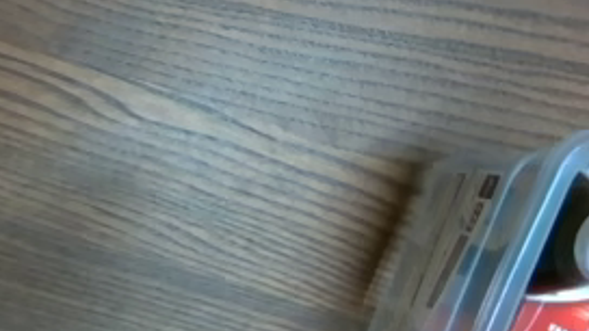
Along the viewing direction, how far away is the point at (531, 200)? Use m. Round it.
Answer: 0.24
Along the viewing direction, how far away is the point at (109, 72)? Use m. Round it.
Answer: 0.29
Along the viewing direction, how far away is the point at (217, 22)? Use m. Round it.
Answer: 0.31
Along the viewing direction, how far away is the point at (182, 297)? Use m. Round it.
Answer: 0.31
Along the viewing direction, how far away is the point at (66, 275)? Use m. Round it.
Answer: 0.29
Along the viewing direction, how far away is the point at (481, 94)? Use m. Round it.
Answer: 0.35
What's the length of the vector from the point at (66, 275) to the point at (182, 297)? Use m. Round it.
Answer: 0.05
